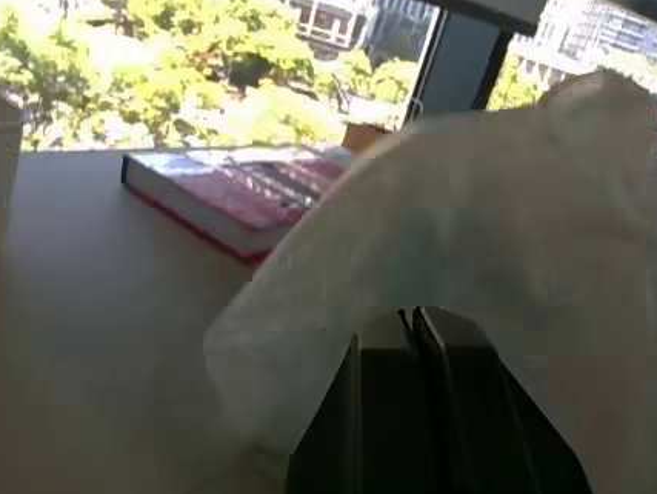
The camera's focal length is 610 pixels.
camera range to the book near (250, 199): 50.9 cm
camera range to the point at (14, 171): 36.2 cm
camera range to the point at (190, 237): 47.3 cm
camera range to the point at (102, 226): 45.1 cm
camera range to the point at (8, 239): 39.5 cm
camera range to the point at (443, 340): 7.6 cm
